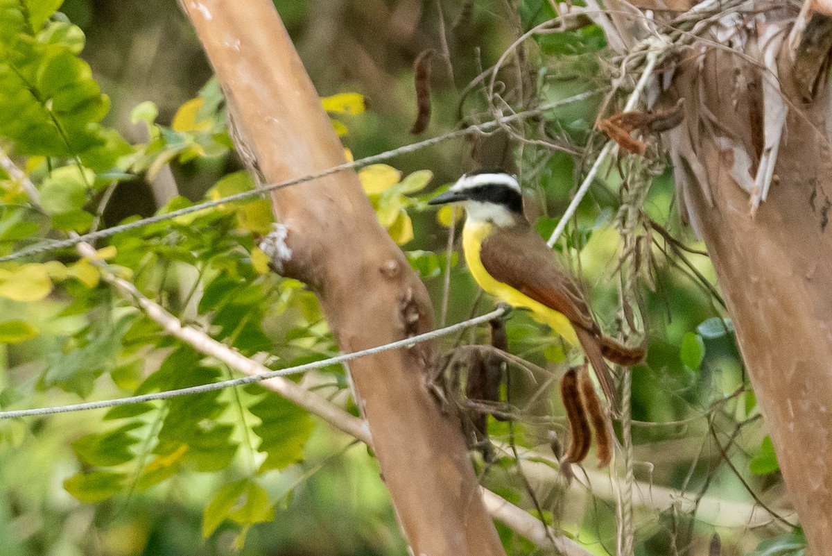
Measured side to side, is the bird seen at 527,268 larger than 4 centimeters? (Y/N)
Y.

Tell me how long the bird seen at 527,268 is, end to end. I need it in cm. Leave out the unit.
22.9

